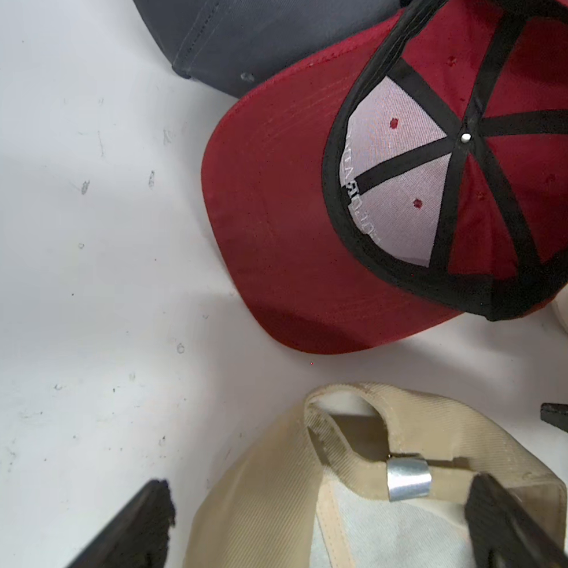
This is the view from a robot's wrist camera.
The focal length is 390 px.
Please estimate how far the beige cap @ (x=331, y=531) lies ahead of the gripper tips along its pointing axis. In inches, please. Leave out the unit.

3.0

